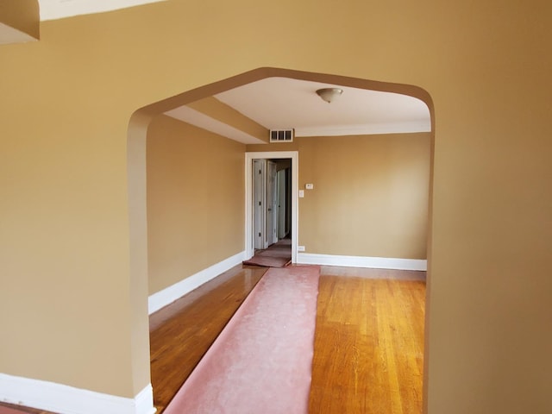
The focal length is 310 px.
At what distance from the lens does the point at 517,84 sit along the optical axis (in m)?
1.23

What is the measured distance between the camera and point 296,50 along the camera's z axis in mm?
1454

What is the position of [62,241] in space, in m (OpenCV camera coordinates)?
(-1.26, 0.20, 1.84)

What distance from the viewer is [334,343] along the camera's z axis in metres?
2.83

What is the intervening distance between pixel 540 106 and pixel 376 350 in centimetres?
223

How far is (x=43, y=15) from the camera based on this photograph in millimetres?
1775

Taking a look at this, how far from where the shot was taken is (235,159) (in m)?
5.55

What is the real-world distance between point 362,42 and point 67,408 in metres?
2.58

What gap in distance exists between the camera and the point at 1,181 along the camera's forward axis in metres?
1.93

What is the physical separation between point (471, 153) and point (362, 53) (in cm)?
63

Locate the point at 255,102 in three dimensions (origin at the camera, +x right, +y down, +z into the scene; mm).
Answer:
(-246, -1274, 3795)

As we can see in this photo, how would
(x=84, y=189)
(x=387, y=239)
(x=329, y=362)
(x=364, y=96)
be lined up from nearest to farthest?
(x=84, y=189), (x=329, y=362), (x=364, y=96), (x=387, y=239)

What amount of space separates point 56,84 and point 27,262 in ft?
3.56

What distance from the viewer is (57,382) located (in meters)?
1.90

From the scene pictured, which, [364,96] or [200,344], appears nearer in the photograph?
[200,344]

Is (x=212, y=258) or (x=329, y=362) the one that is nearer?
(x=329, y=362)

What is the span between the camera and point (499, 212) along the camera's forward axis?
4.15ft

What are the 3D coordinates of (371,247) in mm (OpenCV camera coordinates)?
(1673, 704, 5477)

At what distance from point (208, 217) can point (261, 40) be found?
344cm

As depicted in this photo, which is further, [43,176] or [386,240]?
[386,240]

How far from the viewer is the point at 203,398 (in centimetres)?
206

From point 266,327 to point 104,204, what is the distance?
2.02 m

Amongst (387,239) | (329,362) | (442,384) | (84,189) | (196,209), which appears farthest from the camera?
(387,239)
